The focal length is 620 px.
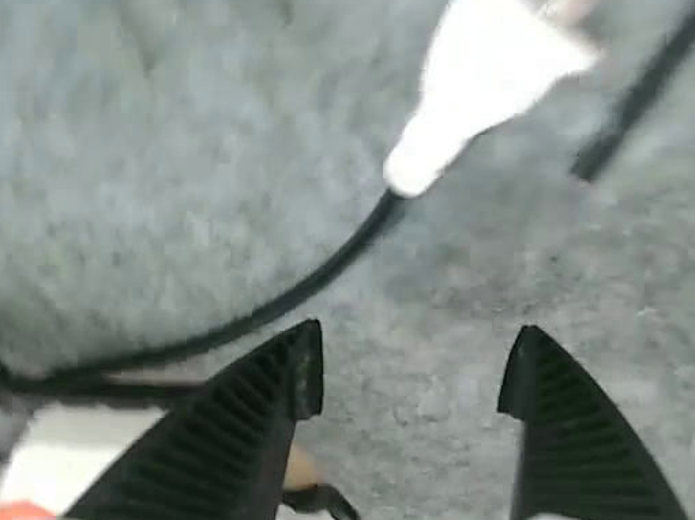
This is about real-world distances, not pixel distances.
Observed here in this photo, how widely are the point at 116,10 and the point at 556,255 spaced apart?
10.0cm

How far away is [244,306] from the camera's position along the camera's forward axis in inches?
5.96

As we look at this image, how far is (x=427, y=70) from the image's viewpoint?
11.2 cm

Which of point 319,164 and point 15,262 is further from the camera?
point 15,262

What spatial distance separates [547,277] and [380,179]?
1.76 inches

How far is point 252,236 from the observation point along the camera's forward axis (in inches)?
5.43

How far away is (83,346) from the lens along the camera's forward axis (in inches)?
6.52

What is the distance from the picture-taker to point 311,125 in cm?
12.1

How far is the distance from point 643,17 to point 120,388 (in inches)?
6.08

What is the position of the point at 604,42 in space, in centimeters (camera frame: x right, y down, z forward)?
(4.5, -3.8, 10.7)

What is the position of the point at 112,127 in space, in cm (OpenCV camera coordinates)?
(-4.7, -2.7, 12.4)

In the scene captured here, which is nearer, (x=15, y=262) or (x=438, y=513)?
(x=15, y=262)

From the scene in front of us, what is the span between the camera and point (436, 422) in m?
0.172

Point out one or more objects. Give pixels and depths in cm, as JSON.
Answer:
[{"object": "two-prong plug", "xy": [491, 60], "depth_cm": 11.0}]

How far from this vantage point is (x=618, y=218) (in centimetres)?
12.8

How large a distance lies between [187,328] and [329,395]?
0.042 m

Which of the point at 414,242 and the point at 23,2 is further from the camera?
the point at 414,242

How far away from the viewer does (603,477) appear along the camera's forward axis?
88 mm
